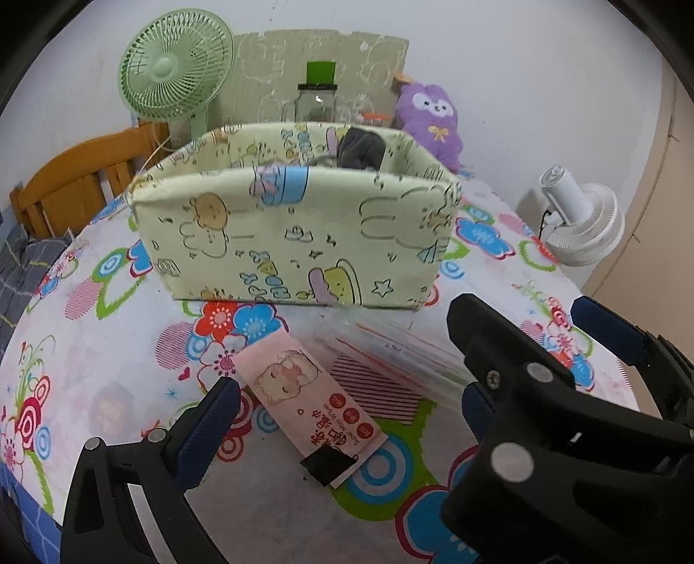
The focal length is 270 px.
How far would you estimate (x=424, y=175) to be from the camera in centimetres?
16.4

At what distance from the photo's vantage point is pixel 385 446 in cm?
12.7

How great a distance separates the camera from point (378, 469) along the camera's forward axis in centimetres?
11.7

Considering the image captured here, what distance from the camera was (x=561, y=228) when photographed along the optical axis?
1.778 ft

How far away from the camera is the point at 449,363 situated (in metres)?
0.165

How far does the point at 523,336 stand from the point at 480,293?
166 mm

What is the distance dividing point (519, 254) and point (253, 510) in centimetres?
34.9

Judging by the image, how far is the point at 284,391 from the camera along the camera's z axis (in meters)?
0.131

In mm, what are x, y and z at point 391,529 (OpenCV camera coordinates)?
(21, 110, 95)

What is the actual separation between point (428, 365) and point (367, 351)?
0.041m

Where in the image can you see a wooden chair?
(82, 173)

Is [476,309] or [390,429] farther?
[390,429]

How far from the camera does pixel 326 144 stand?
0.227m

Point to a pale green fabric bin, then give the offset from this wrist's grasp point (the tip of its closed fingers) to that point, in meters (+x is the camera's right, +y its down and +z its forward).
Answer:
(295, 234), offset (-0.029, -0.072, 0.009)

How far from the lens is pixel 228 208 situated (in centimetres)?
12.2

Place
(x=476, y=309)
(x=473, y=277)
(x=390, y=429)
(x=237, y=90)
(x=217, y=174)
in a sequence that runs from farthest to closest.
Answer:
(x=237, y=90) > (x=473, y=277) > (x=390, y=429) > (x=217, y=174) > (x=476, y=309)

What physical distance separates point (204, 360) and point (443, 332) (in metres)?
0.164

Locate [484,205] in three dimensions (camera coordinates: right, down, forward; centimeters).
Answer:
(20.9, -15.2, 35.8)

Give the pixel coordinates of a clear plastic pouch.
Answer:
[390, 355]

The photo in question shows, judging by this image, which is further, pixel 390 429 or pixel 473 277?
pixel 473 277

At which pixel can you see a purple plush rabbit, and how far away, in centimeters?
(429, 119), 41.1 centimeters

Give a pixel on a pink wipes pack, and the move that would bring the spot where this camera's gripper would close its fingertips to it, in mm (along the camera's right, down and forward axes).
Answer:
(312, 399), offset (-19, 14, -1)
